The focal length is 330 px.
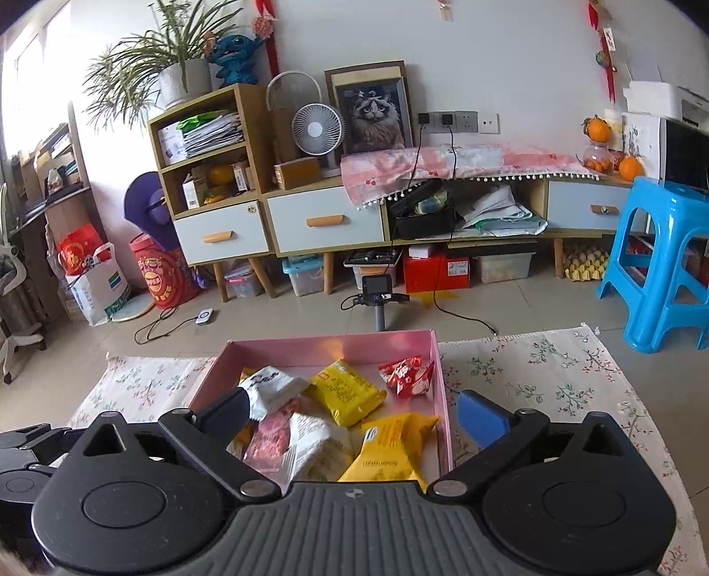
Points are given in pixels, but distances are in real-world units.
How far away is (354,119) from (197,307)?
0.98m

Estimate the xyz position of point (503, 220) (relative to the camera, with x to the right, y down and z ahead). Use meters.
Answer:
(0.469, -0.295, 0.949)

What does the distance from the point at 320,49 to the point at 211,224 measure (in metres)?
0.77

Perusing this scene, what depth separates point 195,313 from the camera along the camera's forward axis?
125.2 cm

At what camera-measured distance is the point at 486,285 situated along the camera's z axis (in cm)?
110.0

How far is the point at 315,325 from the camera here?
1.06 m

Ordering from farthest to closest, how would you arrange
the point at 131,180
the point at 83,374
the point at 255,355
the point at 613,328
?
the point at 131,180 → the point at 83,374 → the point at 613,328 → the point at 255,355

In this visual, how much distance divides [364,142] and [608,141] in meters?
0.97

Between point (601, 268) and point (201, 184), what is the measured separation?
1552mm

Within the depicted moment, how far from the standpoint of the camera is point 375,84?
964 millimetres

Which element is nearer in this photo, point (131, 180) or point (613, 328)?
point (613, 328)

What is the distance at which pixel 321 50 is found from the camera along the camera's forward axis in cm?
92.4

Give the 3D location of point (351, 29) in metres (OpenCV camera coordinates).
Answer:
(-0.017, -1.033, 0.869)

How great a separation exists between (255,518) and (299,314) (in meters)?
1.10

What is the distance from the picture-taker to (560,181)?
84.0 cm

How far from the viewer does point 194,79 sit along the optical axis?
2.725 ft

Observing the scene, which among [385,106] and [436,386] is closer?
[436,386]

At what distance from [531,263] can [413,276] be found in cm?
49.3

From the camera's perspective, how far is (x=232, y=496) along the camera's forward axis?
0.179 feet

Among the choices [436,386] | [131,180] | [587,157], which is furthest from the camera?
[131,180]

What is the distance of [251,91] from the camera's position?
875 millimetres

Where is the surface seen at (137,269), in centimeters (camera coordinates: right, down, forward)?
(-117.9, -23.6, 148.1)
